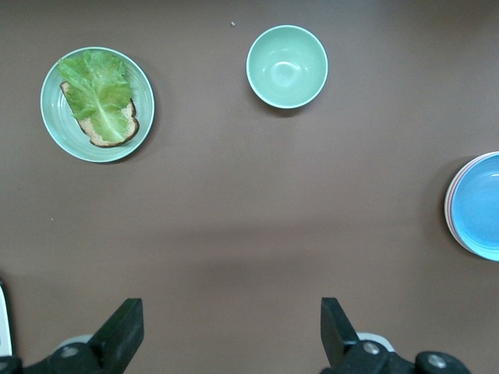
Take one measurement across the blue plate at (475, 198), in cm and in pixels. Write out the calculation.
Physical size ≈ 16.1 cm
Edges: (474, 164), (474, 252)
Apparent size = 252 - 164 = 88 px
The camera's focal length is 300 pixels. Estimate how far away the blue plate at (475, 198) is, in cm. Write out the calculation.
Distance from the camera = focal length · physical size / apparent size = 300 · 16.1 / 88 = 54.9 cm
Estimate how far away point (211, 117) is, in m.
0.56
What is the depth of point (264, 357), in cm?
59.1
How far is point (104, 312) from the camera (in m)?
0.58
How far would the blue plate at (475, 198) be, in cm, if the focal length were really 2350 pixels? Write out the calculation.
Distance from the camera = focal length · physical size / apparent size = 2350 · 16.1 / 88 = 429.9 cm
